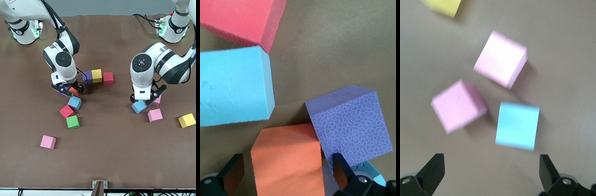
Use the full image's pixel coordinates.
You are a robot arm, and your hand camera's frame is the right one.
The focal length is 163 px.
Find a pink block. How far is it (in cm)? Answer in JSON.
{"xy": [457, 105], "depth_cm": 26.4}
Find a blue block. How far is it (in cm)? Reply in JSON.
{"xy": [517, 125], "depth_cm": 24.2}
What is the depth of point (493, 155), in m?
0.316
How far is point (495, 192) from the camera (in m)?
0.317
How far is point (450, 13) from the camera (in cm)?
31.5
